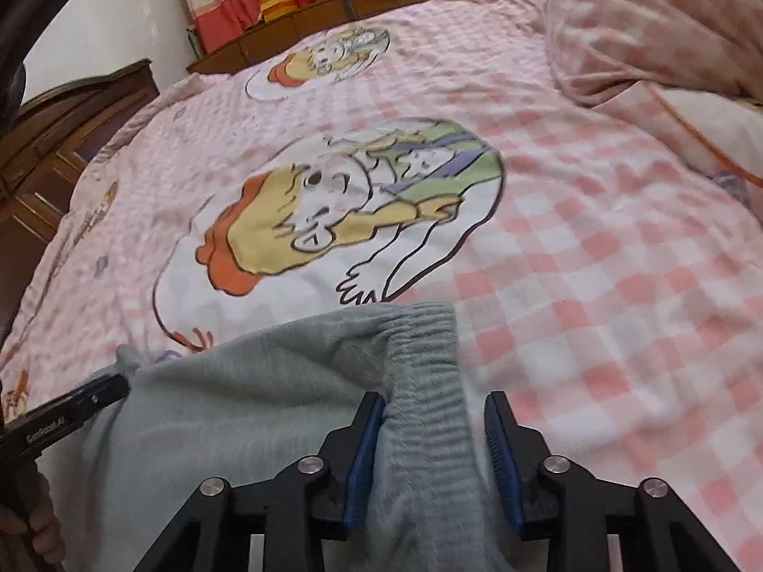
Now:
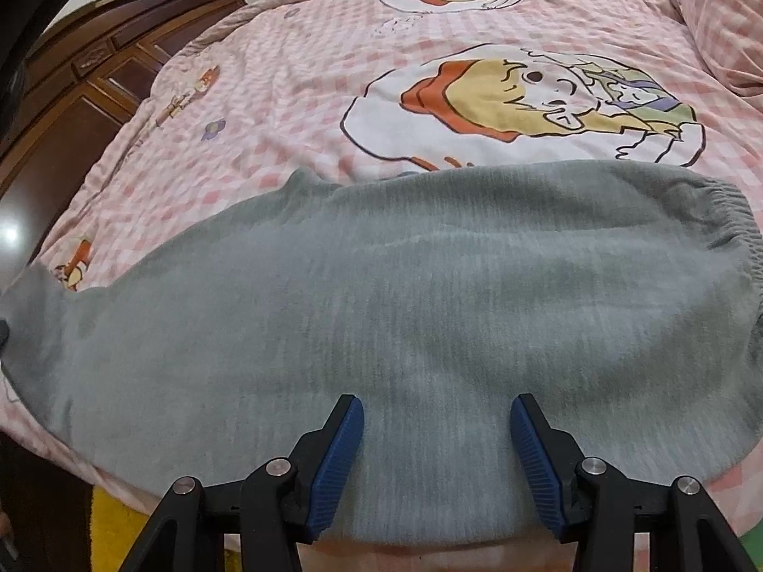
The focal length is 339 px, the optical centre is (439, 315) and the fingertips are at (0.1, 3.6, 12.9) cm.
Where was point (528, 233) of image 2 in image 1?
[219, 425]
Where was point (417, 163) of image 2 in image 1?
[176, 339]
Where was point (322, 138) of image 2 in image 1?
[143, 299]
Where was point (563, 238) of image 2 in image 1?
[239, 429]
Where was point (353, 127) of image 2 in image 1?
[161, 286]
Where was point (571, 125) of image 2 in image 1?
[318, 246]
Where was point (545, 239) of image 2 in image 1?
[226, 431]
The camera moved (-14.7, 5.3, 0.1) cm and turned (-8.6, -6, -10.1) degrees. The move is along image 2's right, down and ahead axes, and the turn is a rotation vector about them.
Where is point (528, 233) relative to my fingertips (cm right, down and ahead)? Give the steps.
Same point in image 1: (219, 425)
Lens distortion: too large to triangulate
Depth ≈ 14.5 cm
Right of the camera ≈ 4.0 cm
Down from the camera ≈ -3.7 cm
From the fingertips = (right, down, depth) - fingertips = (4.0, -3.7, 14.5) - (0.1, 3.6, 12.9) = (3.9, -7.3, 1.6) cm
Is that point where the fingertips would close? no
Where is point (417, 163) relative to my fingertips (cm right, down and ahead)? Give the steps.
Same point in image 1: (176, 339)
Lens distortion: too large to triangulate
Depth ≈ 20.0 cm
Right of the camera ≈ -1.3 cm
Down from the camera ≈ -9.7 cm
From the fingertips = (right, down, depth) - fingertips = (-1.3, -9.7, 20.0) - (0.1, 3.6, 12.9) = (-1.4, -13.3, 7.1) cm
Is that point where the fingertips would close? no
